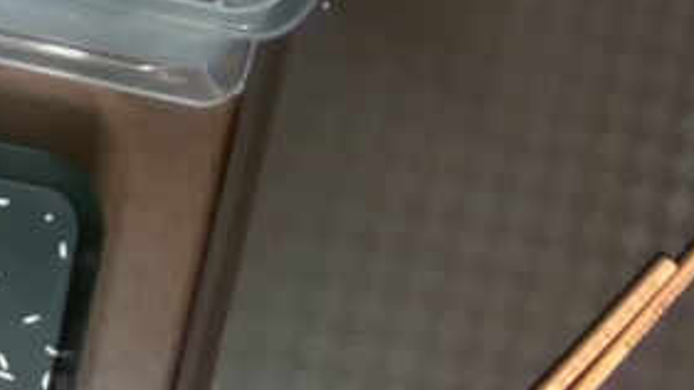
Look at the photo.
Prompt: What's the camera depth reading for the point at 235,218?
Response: 313 millimeters

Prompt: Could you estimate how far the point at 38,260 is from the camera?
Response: 290 millimeters

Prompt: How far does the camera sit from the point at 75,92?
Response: 299 millimeters

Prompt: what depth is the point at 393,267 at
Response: 330 millimeters

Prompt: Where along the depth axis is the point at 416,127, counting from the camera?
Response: 337 millimeters

